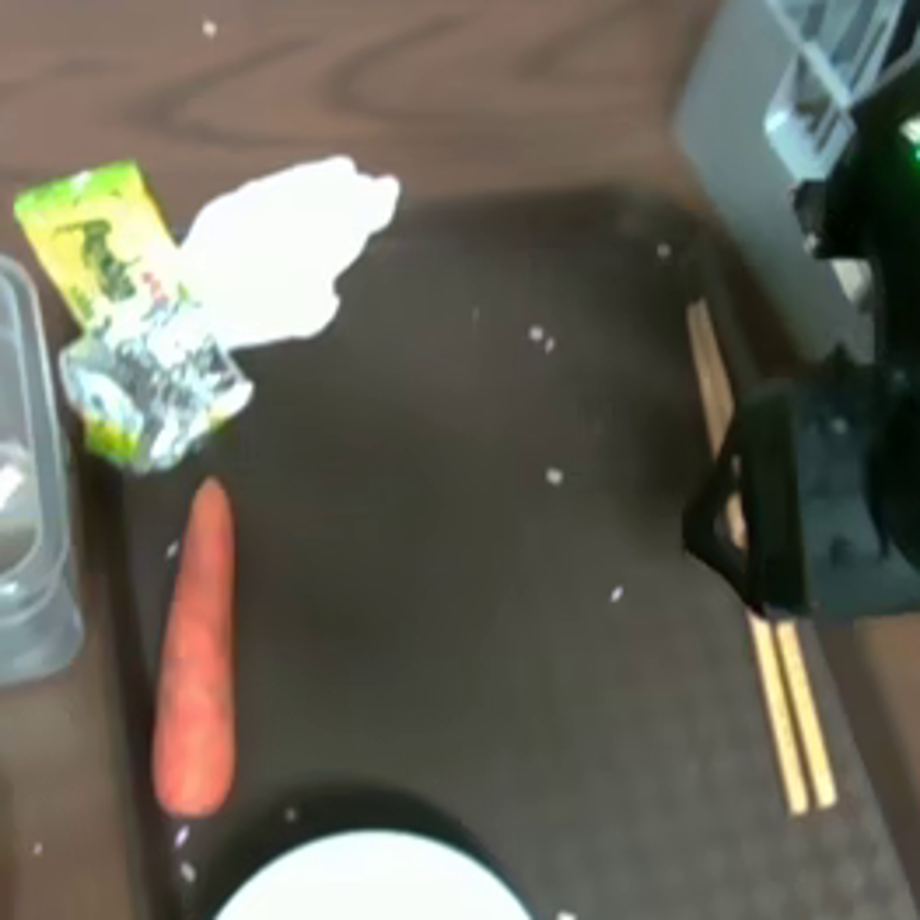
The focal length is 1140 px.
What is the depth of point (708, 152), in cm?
55.7
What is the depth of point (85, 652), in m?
0.440
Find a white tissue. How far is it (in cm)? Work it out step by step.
Position in the image: (278, 232)
Opposite edges: (195, 287), (390, 221)
Apparent size = sqrt((390 - 195)^2 + (287 - 221)^2) = 206 px
True size ≈ 9.4 cm
Distance = focal length * true size / apparent size = 1140 * 9.4 / 206 = 52.0 cm
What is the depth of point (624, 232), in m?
0.548
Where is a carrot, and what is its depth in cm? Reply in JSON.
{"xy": [194, 739], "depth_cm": 40.5}
